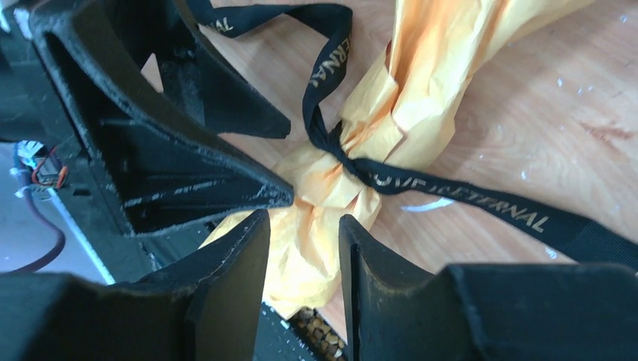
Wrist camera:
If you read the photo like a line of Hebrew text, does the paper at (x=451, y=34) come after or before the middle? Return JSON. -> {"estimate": "before"}
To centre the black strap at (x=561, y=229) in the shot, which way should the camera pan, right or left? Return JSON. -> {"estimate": "right"}
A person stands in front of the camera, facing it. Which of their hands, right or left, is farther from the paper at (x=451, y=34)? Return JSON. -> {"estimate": "right"}
